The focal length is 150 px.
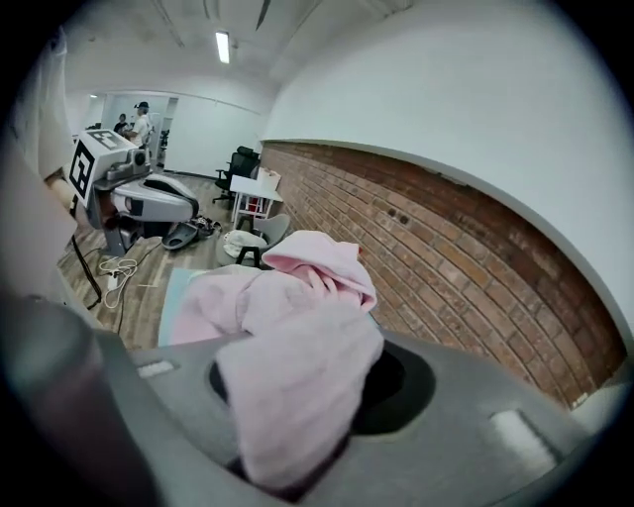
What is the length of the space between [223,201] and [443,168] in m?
3.30

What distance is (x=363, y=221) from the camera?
0.77 m

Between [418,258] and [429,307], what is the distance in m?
0.19

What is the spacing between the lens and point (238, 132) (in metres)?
3.08

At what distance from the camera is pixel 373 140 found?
561 mm

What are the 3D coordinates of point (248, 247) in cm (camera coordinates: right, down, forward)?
(-47.7, -1.4, 95.6)

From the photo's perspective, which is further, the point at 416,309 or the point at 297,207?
the point at 297,207

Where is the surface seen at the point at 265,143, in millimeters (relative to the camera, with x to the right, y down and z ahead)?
(-1285, -2571, 3086)

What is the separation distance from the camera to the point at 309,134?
1064 mm

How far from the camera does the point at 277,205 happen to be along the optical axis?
73.36 inches

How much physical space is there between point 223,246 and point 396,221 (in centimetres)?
123.9

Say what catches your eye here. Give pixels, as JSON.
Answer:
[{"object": "pink garment", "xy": [297, 347]}]

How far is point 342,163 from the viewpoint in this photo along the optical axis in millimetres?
925

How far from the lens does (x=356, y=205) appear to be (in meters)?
0.81

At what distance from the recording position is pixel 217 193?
279.4cm

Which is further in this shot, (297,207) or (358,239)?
(297,207)

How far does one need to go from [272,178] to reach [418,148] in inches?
72.35

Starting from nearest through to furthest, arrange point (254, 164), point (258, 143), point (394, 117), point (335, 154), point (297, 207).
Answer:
point (394, 117), point (335, 154), point (297, 207), point (254, 164), point (258, 143)
